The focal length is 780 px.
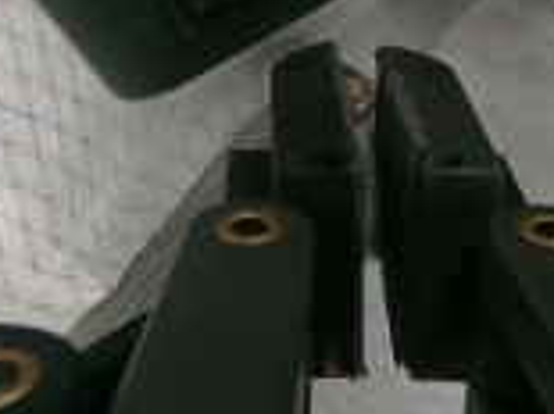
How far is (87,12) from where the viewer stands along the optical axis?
11.2 centimetres

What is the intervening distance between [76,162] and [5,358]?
103mm

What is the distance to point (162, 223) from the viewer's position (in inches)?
6.46

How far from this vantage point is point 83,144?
16.5 centimetres

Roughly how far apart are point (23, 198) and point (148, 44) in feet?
0.188

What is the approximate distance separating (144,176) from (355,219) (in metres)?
0.091

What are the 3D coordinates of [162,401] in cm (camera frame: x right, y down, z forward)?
(-0.8, 1.4, 5.7)

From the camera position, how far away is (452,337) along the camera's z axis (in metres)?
0.088

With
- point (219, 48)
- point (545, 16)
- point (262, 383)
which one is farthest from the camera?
point (545, 16)

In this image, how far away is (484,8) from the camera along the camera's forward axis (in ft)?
0.504

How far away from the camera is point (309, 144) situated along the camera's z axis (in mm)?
88

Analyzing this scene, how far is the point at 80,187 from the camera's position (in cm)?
16.2

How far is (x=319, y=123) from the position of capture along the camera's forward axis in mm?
93

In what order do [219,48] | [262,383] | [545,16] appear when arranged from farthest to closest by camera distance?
[545,16]
[219,48]
[262,383]

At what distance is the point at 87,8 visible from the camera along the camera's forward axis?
0.112 meters

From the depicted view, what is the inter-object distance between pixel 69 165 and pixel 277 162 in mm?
88

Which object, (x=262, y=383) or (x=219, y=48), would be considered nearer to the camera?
(x=262, y=383)

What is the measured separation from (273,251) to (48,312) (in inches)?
3.55

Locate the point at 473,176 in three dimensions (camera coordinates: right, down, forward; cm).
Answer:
(2.0, -0.3, 8.0)

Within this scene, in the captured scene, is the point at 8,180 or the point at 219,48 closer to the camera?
the point at 219,48

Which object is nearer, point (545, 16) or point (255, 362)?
point (255, 362)

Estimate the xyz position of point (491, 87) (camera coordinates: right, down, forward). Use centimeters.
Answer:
(4.3, -2.4, 15.3)
